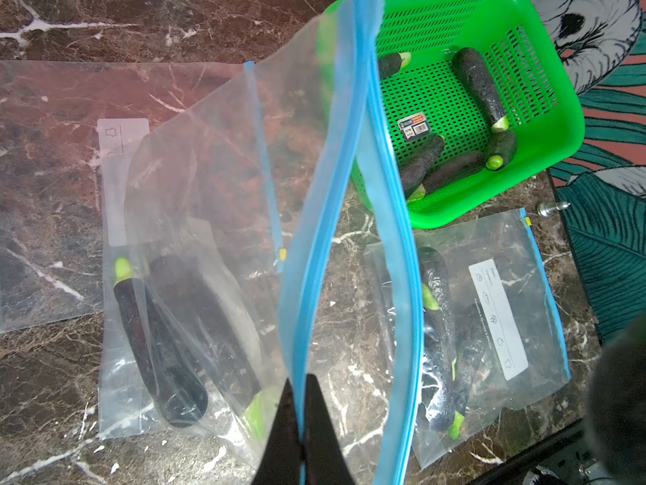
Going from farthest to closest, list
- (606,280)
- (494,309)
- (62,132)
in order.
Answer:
(606,280) → (494,309) → (62,132)

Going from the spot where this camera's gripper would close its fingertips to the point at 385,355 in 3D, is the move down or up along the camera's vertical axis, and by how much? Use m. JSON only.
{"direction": "down", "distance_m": 0.091}

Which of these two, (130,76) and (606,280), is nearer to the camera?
(130,76)

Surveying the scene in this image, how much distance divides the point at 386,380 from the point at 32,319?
39.7cm

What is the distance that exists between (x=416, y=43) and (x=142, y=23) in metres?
0.381

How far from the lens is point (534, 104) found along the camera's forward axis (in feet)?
1.481

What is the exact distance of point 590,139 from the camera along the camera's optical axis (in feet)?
1.779

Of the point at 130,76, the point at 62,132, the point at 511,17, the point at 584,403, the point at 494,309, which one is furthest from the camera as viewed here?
the point at 584,403

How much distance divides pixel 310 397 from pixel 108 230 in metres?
0.306

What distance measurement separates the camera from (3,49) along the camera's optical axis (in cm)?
26.2

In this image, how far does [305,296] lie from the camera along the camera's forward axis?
0.079 metres

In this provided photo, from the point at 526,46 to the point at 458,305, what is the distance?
38.7cm

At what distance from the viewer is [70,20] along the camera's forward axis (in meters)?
0.289

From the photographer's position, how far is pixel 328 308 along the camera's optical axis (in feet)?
1.144

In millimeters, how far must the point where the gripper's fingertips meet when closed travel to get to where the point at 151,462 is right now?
284

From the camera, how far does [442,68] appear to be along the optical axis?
1.558 ft

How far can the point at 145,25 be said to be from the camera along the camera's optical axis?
318 mm

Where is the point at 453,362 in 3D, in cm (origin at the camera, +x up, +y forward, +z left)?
(-14.5, 37.1, -16.7)

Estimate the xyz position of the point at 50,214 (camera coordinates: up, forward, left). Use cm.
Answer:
(2.8, 26.0, 28.5)

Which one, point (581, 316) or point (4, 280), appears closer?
point (4, 280)

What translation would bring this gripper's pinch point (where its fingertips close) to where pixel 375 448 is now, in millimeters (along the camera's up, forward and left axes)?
(-189, 250, -70)

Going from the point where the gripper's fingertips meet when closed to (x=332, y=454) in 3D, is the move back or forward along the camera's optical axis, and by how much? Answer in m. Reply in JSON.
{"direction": "back", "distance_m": 0.032}

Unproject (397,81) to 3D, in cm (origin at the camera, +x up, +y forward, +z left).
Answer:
(23.8, 43.3, -11.5)

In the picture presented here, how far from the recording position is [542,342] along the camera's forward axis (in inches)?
18.05

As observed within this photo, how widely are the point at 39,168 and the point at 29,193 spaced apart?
0.027 meters

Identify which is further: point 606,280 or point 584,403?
point 606,280

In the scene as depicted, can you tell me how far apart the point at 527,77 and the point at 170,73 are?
530 millimetres
